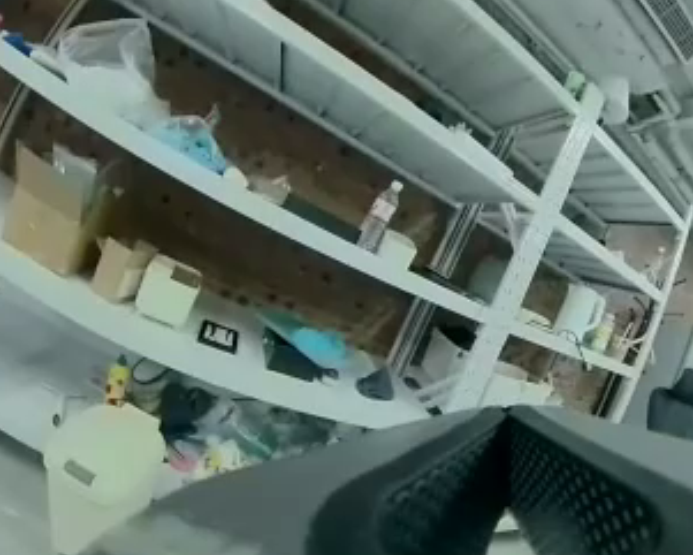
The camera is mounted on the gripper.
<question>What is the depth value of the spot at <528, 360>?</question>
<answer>Along the camera's viewing axis, the spot at <528, 360> is 1.84 m out.</answer>
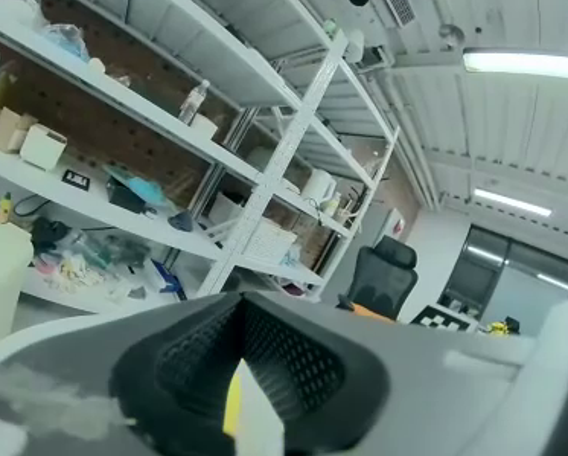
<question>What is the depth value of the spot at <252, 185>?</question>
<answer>Along the camera's viewing axis, the spot at <252, 185> is 1.69 m out.</answer>
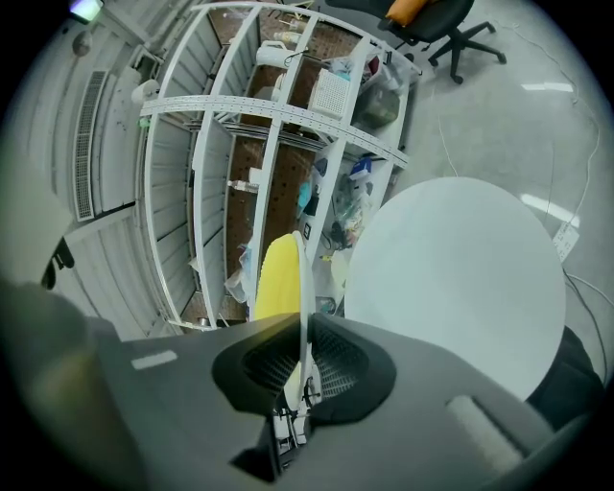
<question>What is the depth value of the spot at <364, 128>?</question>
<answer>Along the camera's viewing axis, the spot at <364, 128> is 1.07 m out.</answer>
